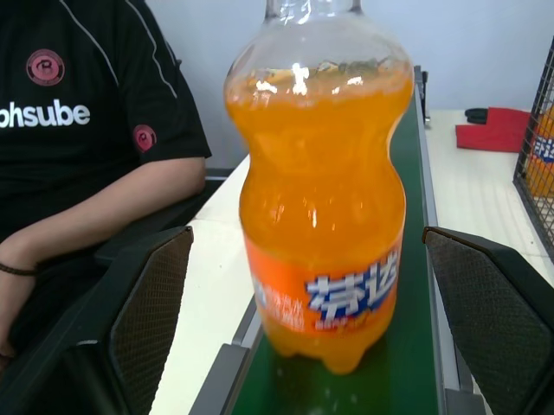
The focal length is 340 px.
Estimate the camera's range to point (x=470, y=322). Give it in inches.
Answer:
around 3.1 inches
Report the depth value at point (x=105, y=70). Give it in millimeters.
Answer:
around 562 millimeters
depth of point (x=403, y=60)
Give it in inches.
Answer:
around 4.0 inches
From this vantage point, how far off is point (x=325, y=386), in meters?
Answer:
around 0.138 meters
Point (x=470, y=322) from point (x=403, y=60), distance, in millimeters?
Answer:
around 75 millimeters
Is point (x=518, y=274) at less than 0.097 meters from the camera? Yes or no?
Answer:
yes
